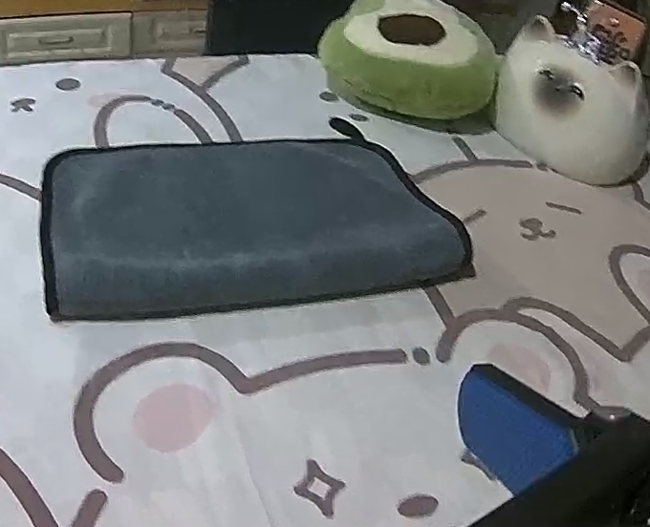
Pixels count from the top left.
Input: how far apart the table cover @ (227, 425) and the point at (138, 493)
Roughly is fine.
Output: Approximately 68 millimeters.
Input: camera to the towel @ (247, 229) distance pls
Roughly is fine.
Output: Approximately 514 millimeters.
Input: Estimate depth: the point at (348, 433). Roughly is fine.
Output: Approximately 412 millimeters.
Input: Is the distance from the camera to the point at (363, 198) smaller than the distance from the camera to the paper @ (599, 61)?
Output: The camera can't see the paper from here.
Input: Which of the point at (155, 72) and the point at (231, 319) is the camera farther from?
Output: The point at (155, 72).
